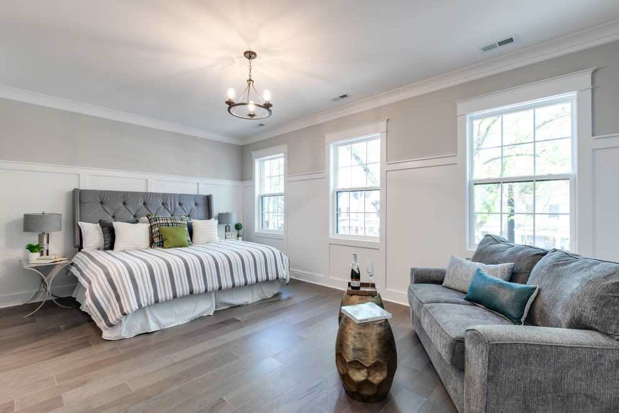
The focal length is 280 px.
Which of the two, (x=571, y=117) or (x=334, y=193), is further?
(x=334, y=193)

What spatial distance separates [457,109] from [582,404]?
9.07 feet

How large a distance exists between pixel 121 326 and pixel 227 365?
3.96 ft

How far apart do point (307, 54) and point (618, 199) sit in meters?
2.95

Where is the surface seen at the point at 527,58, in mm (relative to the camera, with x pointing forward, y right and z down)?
(2727, 2102, -1427)

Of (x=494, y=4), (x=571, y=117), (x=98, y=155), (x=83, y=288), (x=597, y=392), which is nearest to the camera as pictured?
(x=597, y=392)

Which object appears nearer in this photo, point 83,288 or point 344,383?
point 344,383

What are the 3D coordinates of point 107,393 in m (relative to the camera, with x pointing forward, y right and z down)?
(1.80, -1.29, 1.20)

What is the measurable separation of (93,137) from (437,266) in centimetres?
502

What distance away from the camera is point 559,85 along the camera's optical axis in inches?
101

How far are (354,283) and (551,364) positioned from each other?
3.84 feet

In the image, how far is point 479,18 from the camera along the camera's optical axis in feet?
7.43

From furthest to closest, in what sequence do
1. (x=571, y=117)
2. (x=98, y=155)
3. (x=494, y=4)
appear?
(x=98, y=155)
(x=571, y=117)
(x=494, y=4)

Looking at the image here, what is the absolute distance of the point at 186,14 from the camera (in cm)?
219

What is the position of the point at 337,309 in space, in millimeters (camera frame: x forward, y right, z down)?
(3338, 336, 1215)

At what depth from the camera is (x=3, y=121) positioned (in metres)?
3.47

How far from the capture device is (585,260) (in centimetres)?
163

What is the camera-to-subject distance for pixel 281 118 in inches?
184

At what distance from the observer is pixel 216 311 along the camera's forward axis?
10.8 ft

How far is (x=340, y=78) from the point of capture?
3.30 metres

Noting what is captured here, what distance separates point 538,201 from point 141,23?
3886mm

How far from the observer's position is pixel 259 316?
10.3ft

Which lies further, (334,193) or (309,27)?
(334,193)
